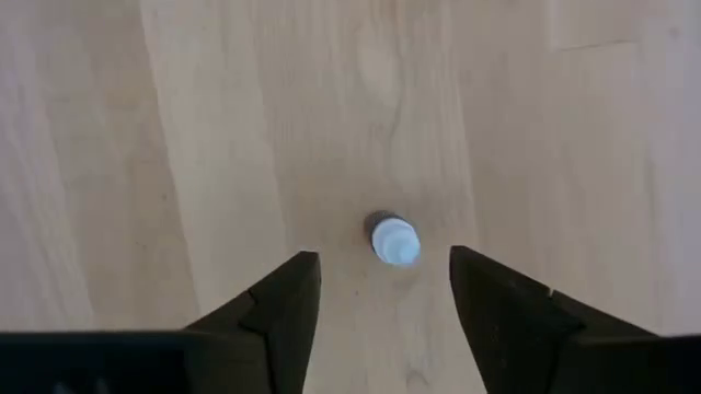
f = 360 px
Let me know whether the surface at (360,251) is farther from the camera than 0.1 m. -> Yep.
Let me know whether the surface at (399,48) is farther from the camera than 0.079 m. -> Yep.
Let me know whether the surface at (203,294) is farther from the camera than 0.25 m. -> Nope.
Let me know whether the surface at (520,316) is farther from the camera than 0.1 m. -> Nope.
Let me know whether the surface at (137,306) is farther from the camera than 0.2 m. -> Nope.
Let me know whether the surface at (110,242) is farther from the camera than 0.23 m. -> Nope.
